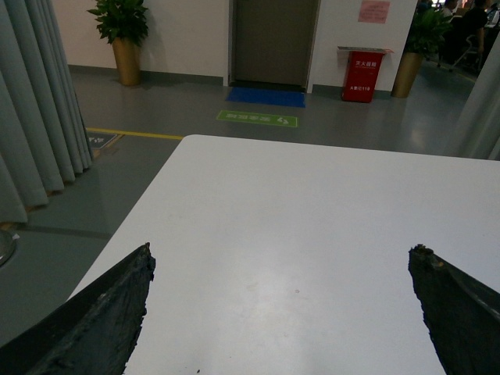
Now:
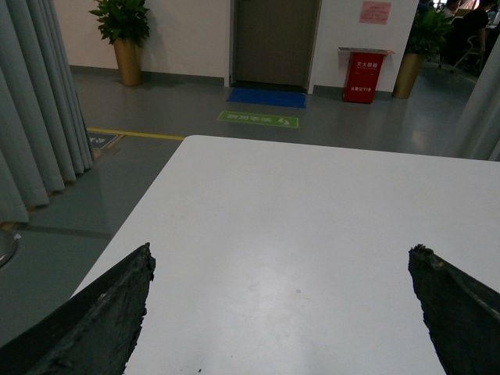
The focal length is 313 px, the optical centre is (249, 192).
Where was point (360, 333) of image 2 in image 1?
[359, 333]
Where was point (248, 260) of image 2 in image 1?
[247, 260]
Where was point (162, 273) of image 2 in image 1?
[162, 273]
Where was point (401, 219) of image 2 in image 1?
[400, 219]
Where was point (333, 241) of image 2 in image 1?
[332, 240]
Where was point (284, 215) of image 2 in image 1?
[283, 214]
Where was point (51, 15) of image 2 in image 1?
[49, 14]
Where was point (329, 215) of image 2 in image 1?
[328, 214]
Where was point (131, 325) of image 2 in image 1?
on the gripper
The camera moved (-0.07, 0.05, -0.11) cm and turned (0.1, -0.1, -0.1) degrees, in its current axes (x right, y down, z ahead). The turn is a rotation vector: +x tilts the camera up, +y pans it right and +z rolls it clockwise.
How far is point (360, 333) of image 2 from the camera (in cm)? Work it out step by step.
Same point in image 1: (359, 333)
Lens distortion: small
With the camera's turn undone = (359, 333) rotated by (-0.1, 0.1, 0.1) degrees = (359, 334)
Disparity in x = 359 - 360 = -1 px, too small to triangulate
Depth ≈ 31.6 cm
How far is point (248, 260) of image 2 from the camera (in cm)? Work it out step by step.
Same point in image 1: (247, 260)
Lens distortion: small
With the camera's turn undone = (247, 260) rotated by (-0.1, 0.1, 0.1) degrees = (247, 261)
Disparity in x = 247 - 248 = -1 px, too small to triangulate
Depth ≈ 40.4 cm
